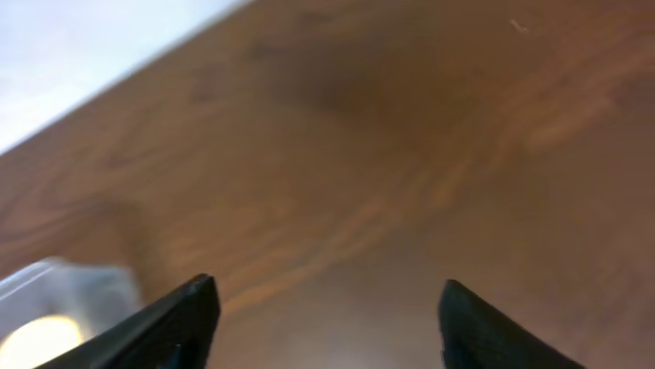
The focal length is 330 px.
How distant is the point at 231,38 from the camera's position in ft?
1.359

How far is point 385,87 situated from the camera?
363 millimetres

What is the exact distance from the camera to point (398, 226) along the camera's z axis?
1.091ft

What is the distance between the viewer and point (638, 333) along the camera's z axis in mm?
277

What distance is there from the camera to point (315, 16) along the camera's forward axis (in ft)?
1.301

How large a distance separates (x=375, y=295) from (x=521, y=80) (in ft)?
0.861

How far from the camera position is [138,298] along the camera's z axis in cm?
37.3

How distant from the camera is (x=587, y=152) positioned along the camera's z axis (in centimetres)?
31.1

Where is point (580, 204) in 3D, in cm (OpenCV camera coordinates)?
(23.7, 2.0, 30.4)

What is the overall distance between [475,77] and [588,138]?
12.1 cm

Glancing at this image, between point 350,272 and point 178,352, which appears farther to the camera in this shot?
point 350,272

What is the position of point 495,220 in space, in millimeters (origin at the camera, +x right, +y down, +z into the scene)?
(164, 36, 316)

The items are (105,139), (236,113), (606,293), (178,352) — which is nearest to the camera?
(178,352)

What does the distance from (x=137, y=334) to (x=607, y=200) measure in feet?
1.239

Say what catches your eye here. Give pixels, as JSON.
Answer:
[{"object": "container", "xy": [51, 292]}]

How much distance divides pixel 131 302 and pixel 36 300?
8.4 cm

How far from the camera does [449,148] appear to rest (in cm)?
33.7

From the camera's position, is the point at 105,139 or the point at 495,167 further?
the point at 105,139
